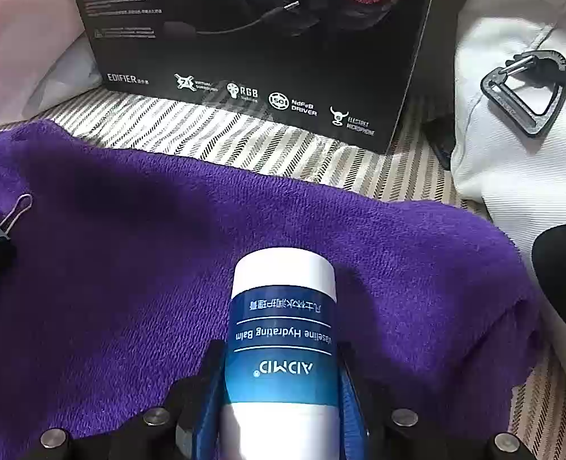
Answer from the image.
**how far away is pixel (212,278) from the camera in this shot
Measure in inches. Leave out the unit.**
5.4

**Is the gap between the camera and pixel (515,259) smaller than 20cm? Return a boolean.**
True

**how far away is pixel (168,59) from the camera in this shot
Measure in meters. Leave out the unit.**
0.184

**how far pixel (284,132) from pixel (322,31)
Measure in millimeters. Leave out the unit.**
67

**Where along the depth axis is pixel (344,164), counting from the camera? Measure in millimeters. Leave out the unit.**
183

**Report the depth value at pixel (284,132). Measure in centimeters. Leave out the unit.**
19.5

